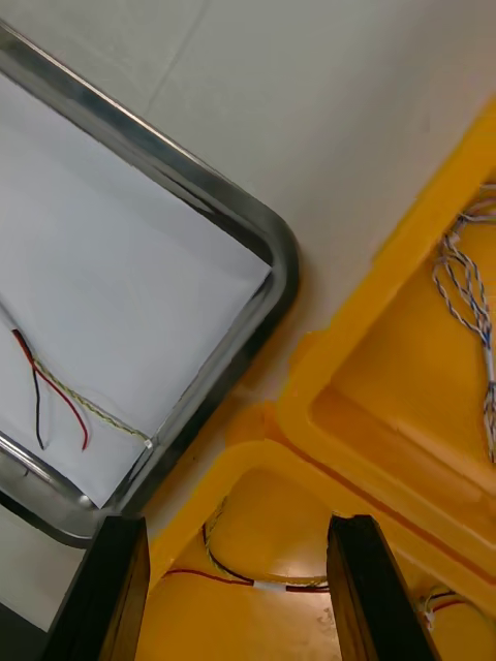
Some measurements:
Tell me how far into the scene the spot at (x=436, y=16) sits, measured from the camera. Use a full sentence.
Measured from the camera, the spot at (x=436, y=16) is 21cm away.

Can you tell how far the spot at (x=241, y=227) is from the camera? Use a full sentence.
The range from the camera to the spot at (x=241, y=227) is 24cm.

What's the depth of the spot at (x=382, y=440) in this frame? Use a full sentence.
The spot at (x=382, y=440) lies at roughly 24cm from the camera.

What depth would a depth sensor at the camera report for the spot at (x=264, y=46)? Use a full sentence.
The distance between the lens and the spot at (x=264, y=46) is 22cm.

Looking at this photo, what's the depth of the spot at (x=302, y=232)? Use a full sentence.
The camera is separated from the spot at (x=302, y=232) by 24cm.

